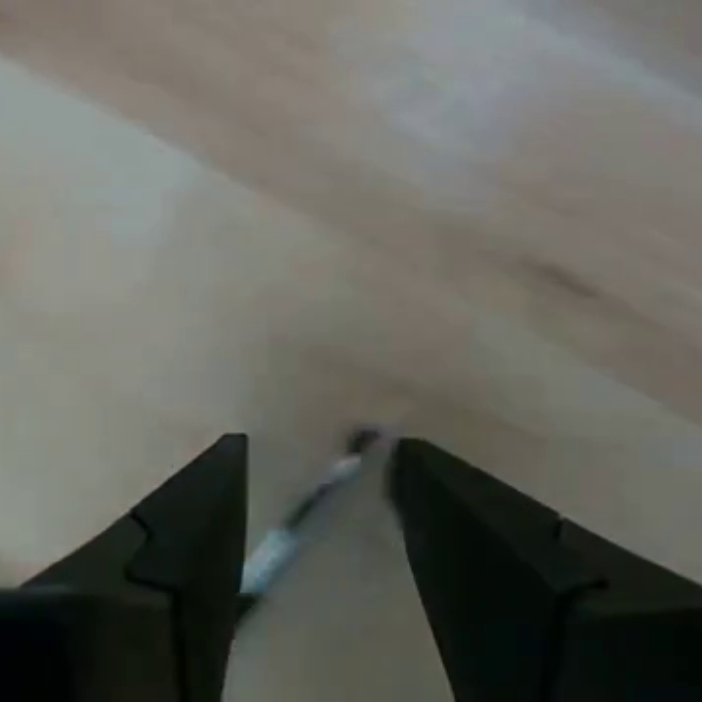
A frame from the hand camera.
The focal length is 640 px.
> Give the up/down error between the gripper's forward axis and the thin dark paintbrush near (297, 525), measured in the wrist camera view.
down 1.7 cm
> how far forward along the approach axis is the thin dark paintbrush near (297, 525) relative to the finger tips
approximately 0.5 cm
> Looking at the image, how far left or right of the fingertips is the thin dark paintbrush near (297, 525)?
left 0.5 cm
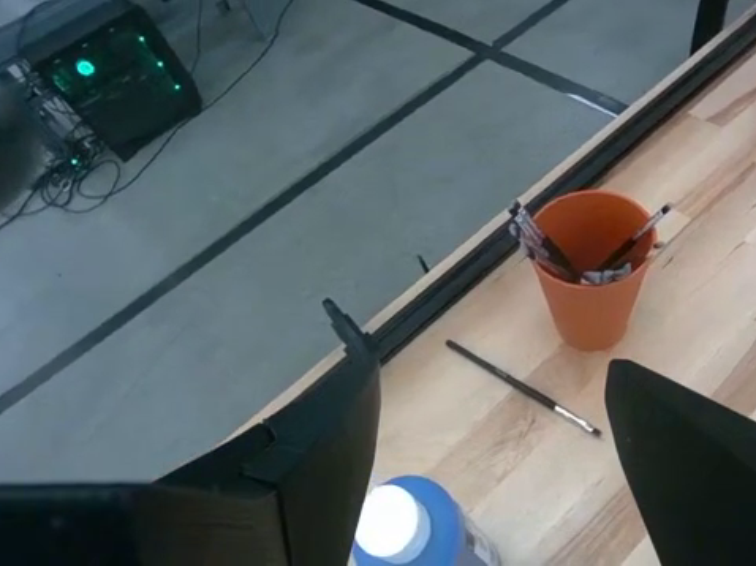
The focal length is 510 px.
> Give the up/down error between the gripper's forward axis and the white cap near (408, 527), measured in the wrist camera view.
down 10.0 cm
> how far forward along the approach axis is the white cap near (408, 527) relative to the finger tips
approximately 5.8 cm
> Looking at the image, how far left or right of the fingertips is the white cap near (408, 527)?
left 2.9 cm
